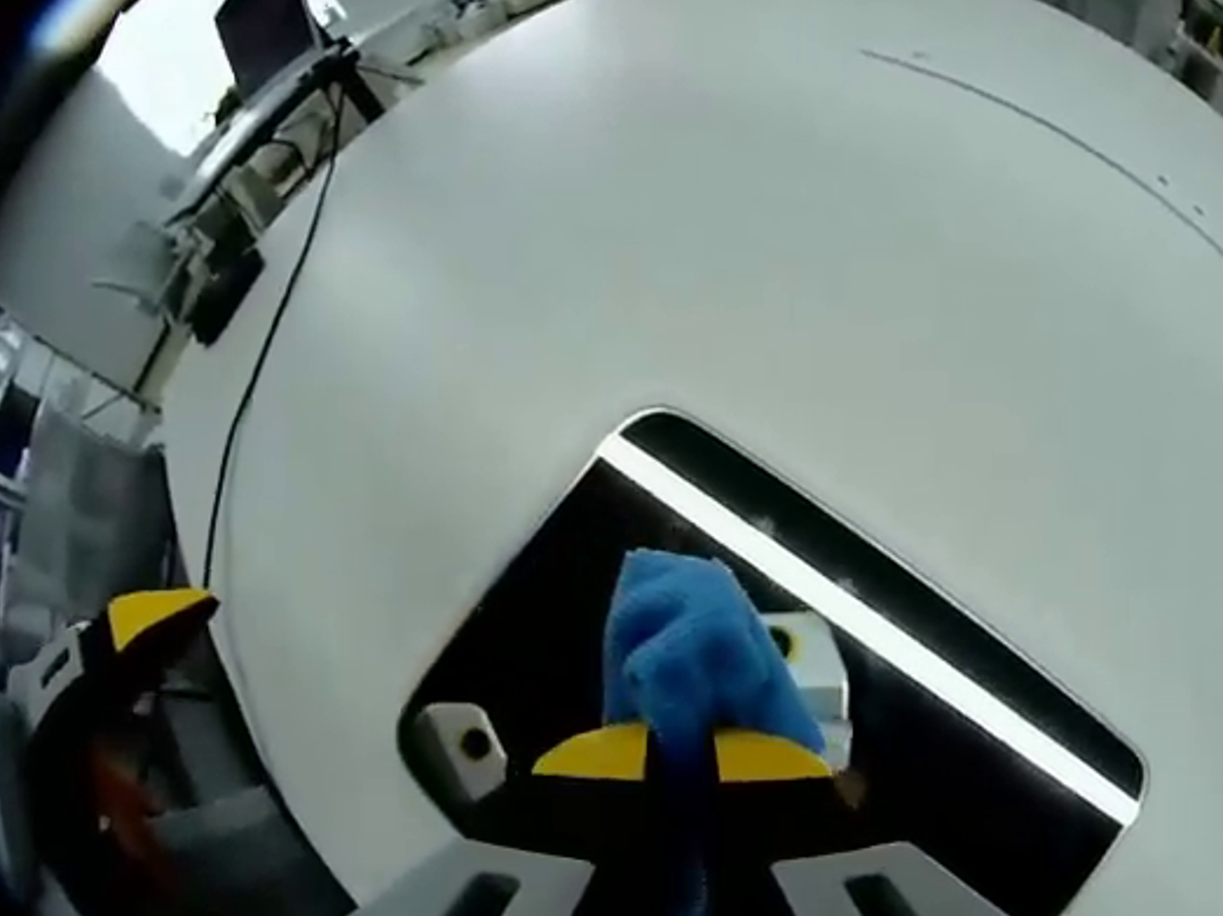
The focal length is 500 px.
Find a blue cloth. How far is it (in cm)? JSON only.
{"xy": [692, 668], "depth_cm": 10.1}
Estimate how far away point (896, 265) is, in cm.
16.3
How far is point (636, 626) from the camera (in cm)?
11.3
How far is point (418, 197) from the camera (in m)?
0.26
